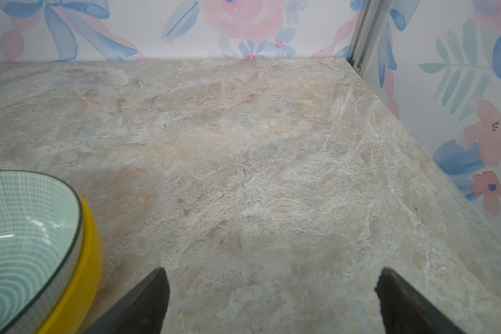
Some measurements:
Would taping a card over the left half of the image leave the pale teal bowl near (18, 230) mostly uncovered? -> no
If you covered the half of the photo that doesn't show the part of the pale teal bowl near (18, 230), which half would stay visible, left or right? -> left
